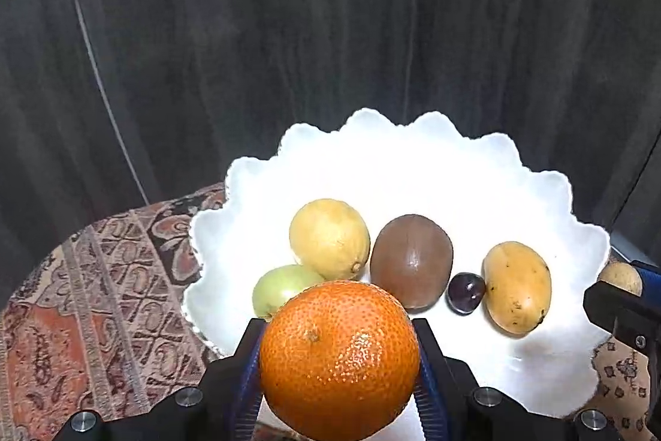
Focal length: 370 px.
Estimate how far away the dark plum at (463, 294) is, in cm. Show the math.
Physical size ≈ 3.0 cm
Edge pixels: (455, 312), (474, 273)
Apparent size = √((474 − 455)² + (312 − 273)²) = 43 px
Distance = focal length × physical size / apparent size = 370 × 3.0 / 43 = 25.8 cm
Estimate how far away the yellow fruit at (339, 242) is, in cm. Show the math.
Physical size ≈ 5.6 cm
Edge pixels: (295, 214), (366, 260)
Apparent size = √((366 − 295)² + (260 − 214)²) = 85 px
Distance = focal length × physical size / apparent size = 370 × 5.6 / 85 = 24.4 cm
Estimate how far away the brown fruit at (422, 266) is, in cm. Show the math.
Physical size ≈ 5.6 cm
Edge pixels: (379, 233), (446, 285)
Apparent size = √((446 − 379)² + (285 − 233)²) = 85 px
Distance = focal length × physical size / apparent size = 370 × 5.6 / 85 = 24.4 cm
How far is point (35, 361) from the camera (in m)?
0.214
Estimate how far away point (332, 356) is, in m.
0.086
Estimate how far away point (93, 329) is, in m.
0.242
